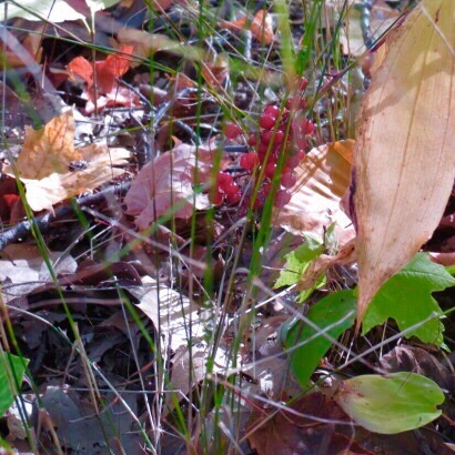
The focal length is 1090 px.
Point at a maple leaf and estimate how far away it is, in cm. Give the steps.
Pixel: (62, 163)
Edges: (4, 171), (131, 154)
Size in pixels = √((131 - 4)² + (171 - 154)²) = 128 px
Actual size ≈ 6.2 cm
Depth = focal length × actual size / size in pixels = 1090 × 6.2 / 128 = 52.8 cm
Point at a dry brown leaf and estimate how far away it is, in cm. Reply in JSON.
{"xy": [411, 132], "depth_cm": 36.9}
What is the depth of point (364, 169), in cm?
37.2
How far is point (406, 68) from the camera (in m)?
0.37
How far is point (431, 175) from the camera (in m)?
0.36
